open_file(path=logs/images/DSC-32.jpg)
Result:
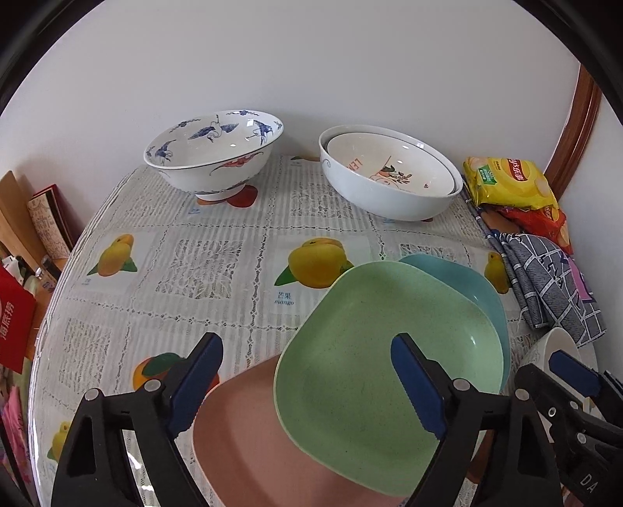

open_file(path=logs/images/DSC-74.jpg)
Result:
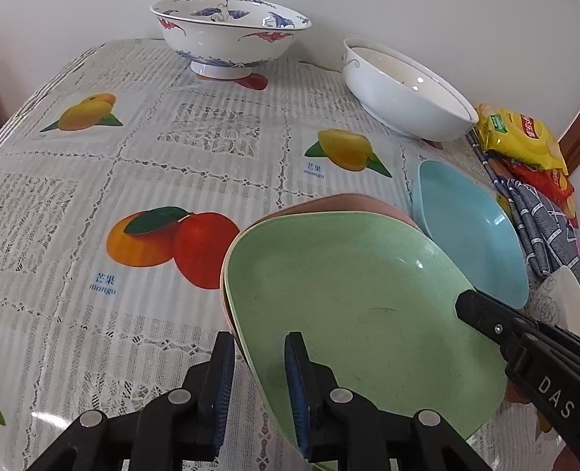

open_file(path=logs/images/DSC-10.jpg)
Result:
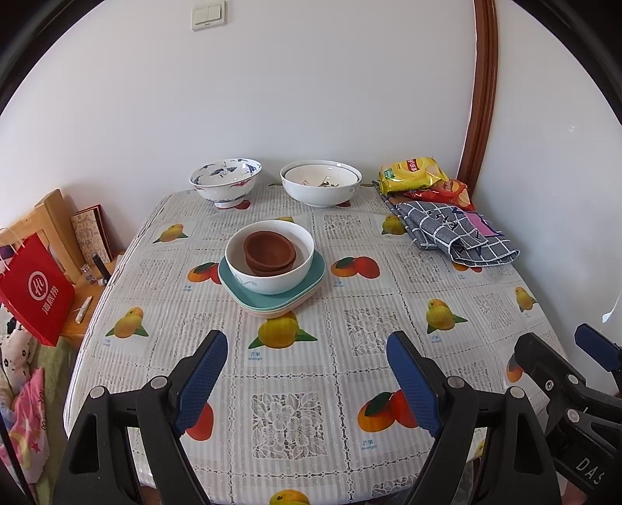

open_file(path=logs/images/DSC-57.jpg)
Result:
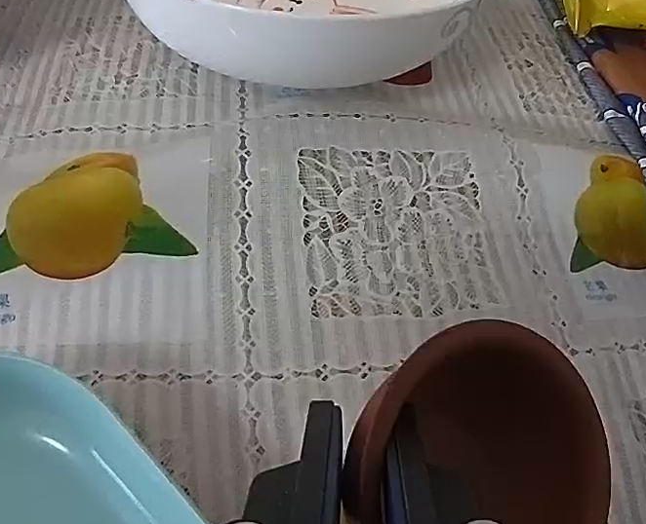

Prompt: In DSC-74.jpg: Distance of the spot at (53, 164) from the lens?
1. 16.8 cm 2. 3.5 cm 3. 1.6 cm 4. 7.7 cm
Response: 1. 16.8 cm

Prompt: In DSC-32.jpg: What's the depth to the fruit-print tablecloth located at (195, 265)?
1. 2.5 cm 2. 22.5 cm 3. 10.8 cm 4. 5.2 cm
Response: 2. 22.5 cm

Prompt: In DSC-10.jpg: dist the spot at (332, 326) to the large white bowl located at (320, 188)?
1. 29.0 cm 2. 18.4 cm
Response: 1. 29.0 cm

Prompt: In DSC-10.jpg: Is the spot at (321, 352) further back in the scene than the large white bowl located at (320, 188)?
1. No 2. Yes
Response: 1. No

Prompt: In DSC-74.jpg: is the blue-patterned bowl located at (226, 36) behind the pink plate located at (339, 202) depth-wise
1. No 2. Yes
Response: 2. Yes

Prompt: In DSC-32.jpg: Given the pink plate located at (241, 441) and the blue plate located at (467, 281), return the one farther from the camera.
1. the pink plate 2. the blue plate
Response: 2. the blue plate

